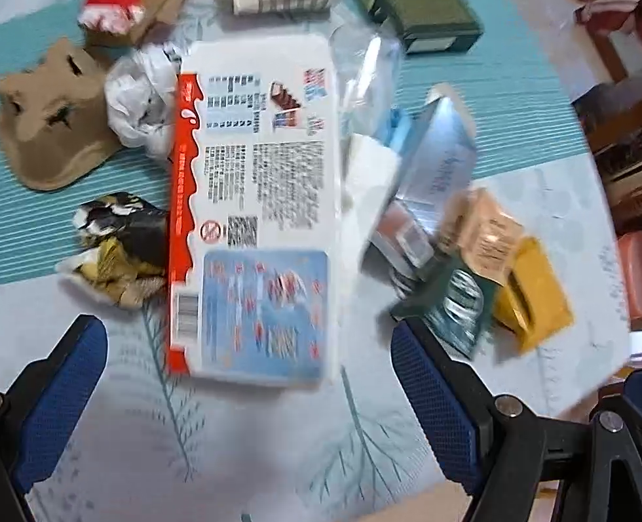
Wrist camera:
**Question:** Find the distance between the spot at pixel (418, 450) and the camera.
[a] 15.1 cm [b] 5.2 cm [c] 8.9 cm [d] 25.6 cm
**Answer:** d

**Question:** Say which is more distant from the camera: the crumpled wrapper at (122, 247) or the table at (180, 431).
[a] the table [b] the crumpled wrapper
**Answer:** a

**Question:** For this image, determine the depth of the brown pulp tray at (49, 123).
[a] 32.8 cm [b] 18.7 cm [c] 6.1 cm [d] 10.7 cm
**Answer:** b

